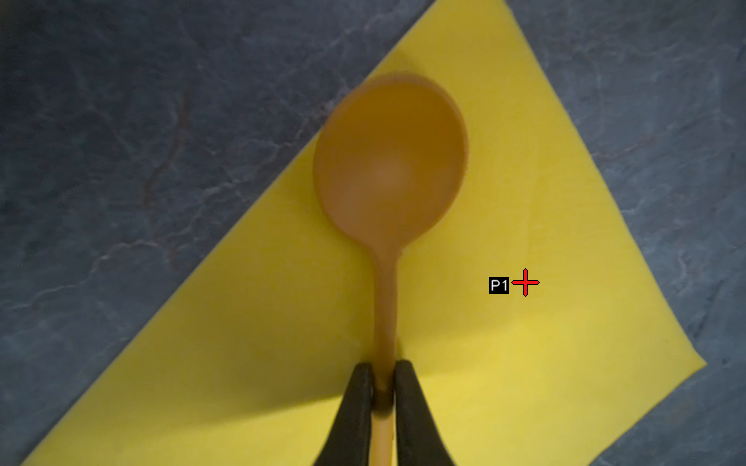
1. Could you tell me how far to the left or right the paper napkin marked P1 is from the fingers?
5.7cm to the right
